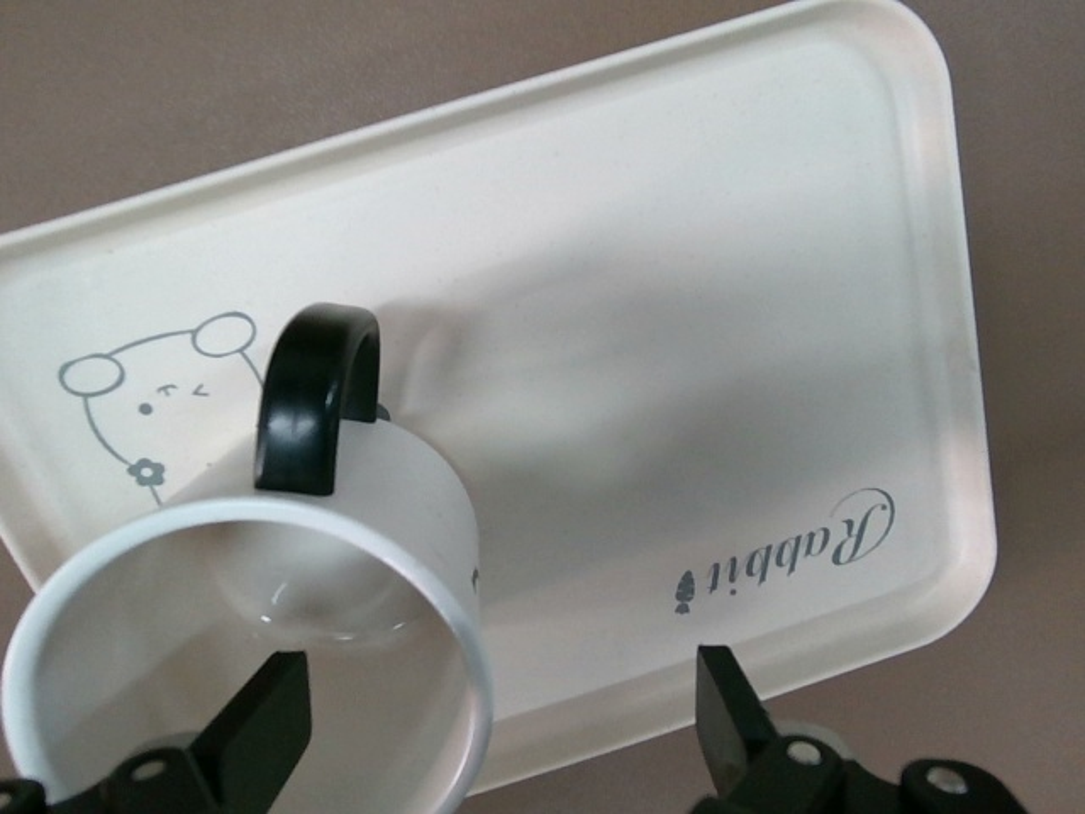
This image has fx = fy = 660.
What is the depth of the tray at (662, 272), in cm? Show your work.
Physical size: about 22.4 cm
Edge pixels: (418, 114), (604, 750)
Size in the image = sqrt((604 - 418)^2 + (750 - 114)^2) = 663 px
Distance = focal length * physical size / size in the image = 660 * 22.4 / 663 = 22.3 cm
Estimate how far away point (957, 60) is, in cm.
19.7
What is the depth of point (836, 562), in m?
0.239
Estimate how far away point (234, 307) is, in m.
0.194
